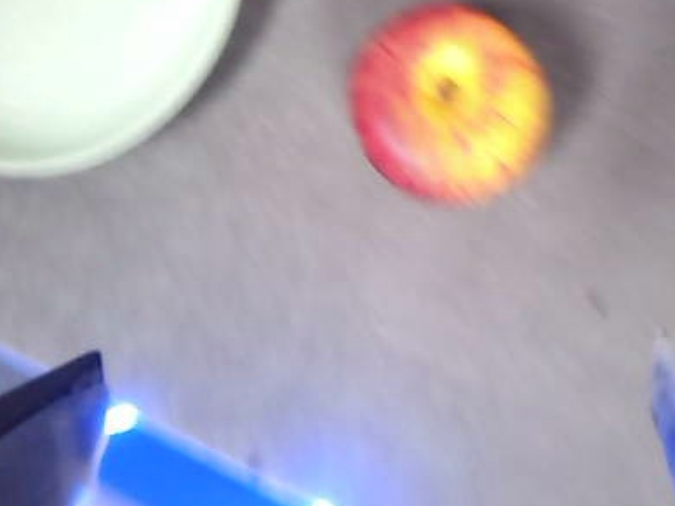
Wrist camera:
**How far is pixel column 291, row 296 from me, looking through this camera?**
347mm

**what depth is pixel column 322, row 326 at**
345mm

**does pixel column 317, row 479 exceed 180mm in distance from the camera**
Yes

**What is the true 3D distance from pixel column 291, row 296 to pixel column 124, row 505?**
124mm

